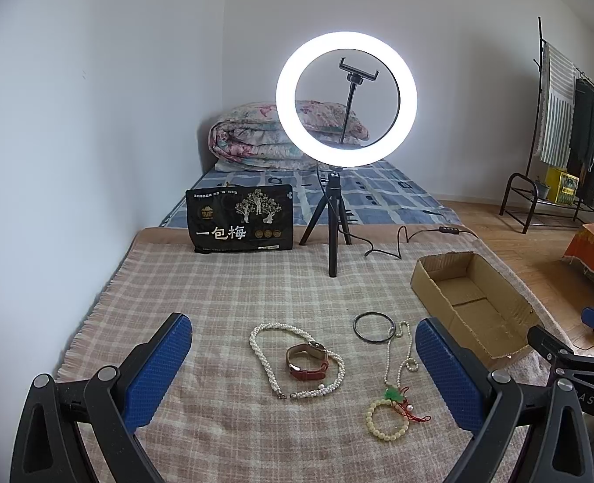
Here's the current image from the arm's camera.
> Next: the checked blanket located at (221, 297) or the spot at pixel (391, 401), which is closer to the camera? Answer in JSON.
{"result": "spot at pixel (391, 401)"}
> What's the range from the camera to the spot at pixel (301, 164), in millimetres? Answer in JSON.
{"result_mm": 1251}
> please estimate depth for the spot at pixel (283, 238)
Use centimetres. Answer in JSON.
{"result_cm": 60.6}
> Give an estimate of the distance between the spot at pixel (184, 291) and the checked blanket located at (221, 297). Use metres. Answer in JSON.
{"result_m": 0.076}
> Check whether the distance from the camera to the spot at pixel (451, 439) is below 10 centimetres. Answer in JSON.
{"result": false}
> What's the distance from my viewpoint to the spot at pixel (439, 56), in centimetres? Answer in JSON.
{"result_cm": 133.4}
